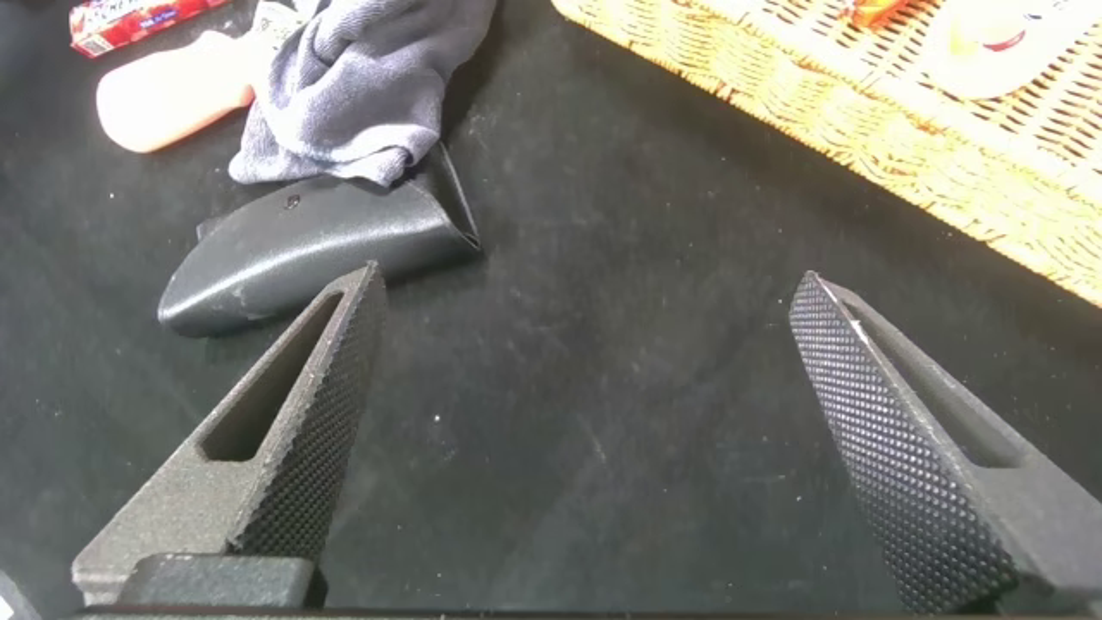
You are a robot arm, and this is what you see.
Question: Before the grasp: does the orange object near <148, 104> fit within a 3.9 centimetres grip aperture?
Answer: No

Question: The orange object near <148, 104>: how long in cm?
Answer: 10.5 centimetres

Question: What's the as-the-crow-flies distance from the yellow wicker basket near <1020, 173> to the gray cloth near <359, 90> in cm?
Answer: 28.9 centimetres

